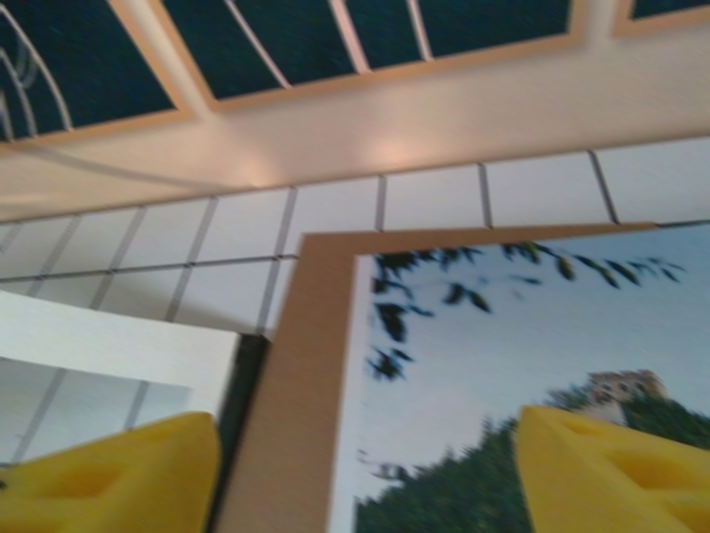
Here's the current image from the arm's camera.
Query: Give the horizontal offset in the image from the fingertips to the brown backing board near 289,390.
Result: 5.4 cm left
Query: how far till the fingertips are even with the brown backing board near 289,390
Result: 19.6 cm
